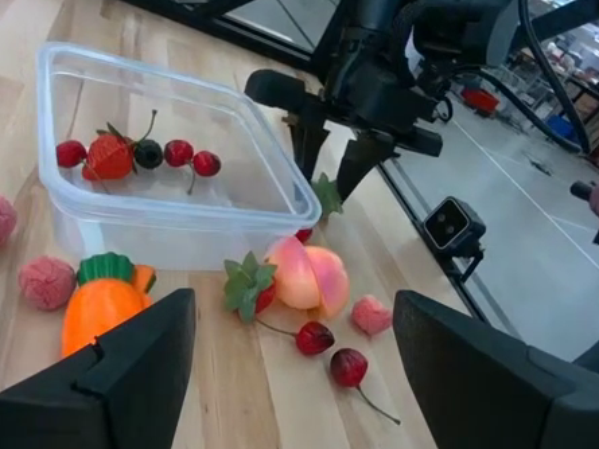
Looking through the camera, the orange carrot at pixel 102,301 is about 19.2 centimetres away.
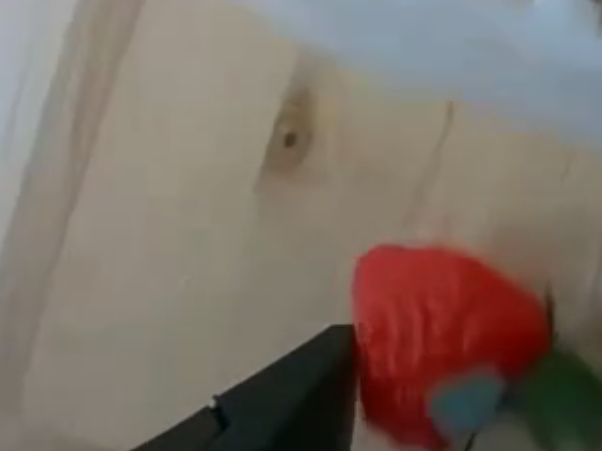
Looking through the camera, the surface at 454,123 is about 11.7 centimetres away.
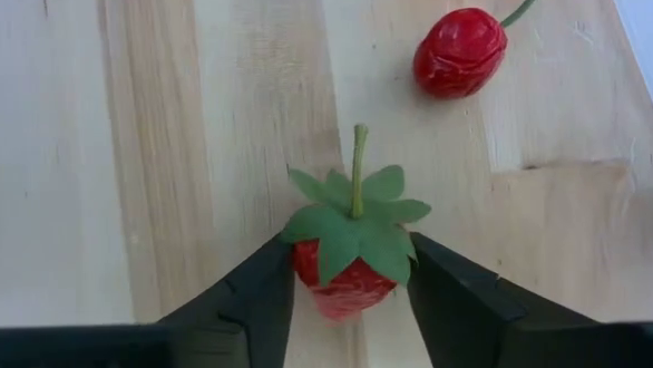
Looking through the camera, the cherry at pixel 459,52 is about 10.0 centimetres away.
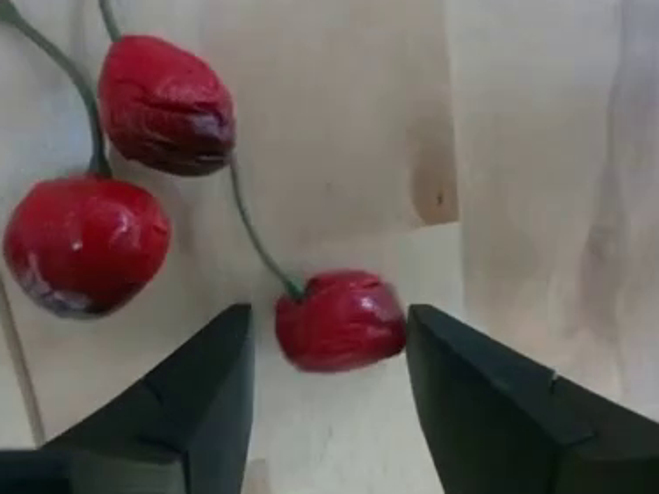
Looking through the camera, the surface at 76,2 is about 8.8 centimetres away.
